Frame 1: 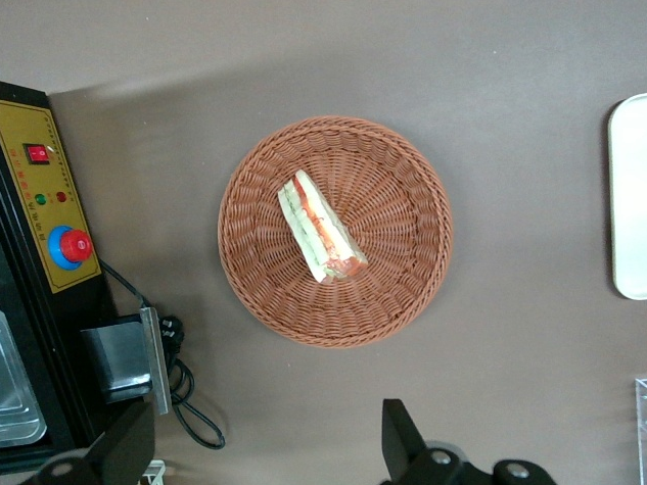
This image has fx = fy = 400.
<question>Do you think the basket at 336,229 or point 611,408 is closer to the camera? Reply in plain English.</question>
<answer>Should be the basket at 336,229.</answer>
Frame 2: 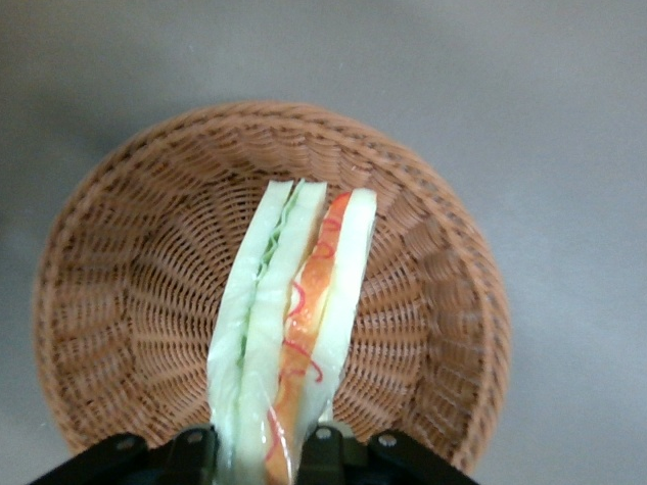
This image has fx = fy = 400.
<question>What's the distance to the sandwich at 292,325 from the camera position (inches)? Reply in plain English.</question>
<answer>4.9 inches or so.</answer>
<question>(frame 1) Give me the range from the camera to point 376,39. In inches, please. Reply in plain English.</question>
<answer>Roughly 19.6 inches from the viewpoint.</answer>
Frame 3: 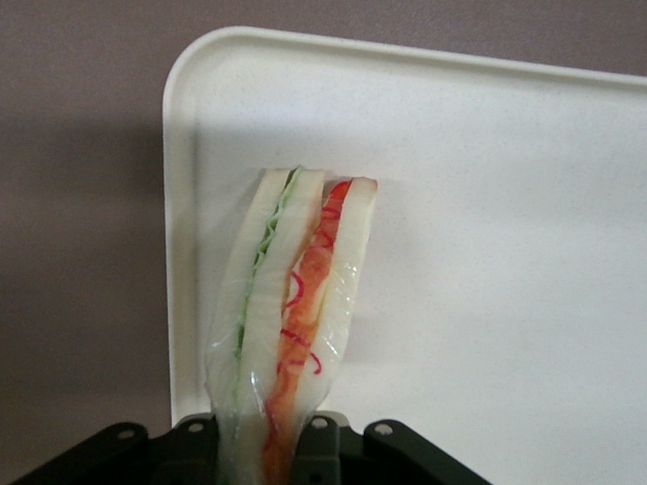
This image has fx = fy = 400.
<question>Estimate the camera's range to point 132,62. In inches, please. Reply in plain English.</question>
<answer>Roughly 6.7 inches from the viewpoint.</answer>
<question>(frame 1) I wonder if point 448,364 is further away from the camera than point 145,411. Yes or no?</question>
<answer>Yes</answer>
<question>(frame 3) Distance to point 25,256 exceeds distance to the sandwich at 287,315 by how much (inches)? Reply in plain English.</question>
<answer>by 2.9 inches</answer>
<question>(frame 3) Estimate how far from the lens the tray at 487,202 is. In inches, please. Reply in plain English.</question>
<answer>About 7.6 inches.</answer>
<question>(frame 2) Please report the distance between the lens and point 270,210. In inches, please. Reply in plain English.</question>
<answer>Estimated at 6.1 inches.</answer>
